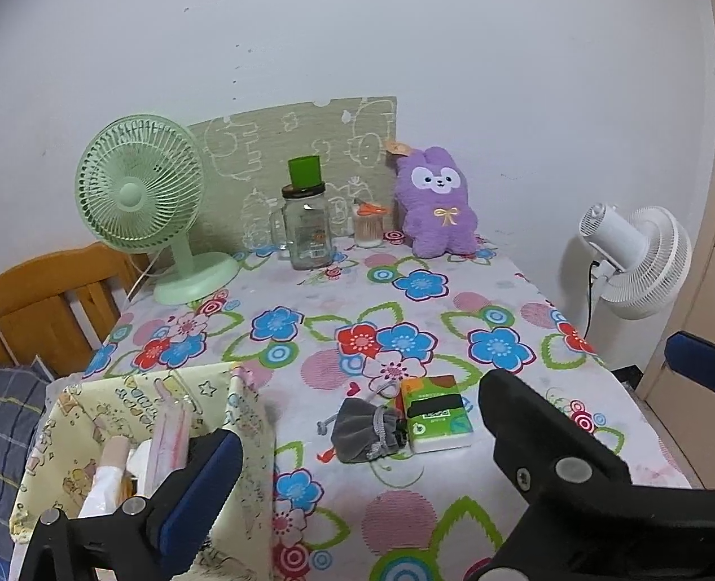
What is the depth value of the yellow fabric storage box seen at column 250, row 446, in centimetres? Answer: The camera is 21.3 cm from the yellow fabric storage box seen at column 250, row 446.
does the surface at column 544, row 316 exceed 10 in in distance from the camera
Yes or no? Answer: yes
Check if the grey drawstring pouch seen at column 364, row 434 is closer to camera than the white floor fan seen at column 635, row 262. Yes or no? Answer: yes
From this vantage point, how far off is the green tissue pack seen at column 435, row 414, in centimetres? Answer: It's roughly 27.5 cm from the lens.
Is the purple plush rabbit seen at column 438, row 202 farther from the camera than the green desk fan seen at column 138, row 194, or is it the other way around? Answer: It's the purple plush rabbit.
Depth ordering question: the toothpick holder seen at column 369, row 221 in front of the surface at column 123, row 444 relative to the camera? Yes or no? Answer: no
